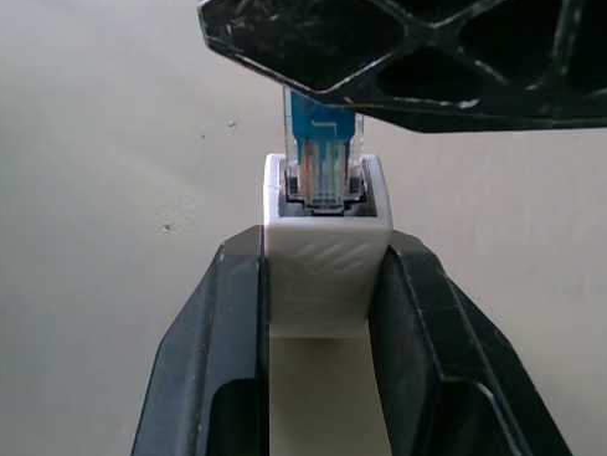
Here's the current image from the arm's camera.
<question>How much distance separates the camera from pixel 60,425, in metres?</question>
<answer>0.089 meters</answer>
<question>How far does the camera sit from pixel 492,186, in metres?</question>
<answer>0.127 meters</answer>
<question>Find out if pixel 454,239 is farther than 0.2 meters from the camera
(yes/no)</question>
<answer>no</answer>
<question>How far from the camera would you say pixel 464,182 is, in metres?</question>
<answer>0.127 meters</answer>
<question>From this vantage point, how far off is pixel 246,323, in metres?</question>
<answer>0.066 meters</answer>
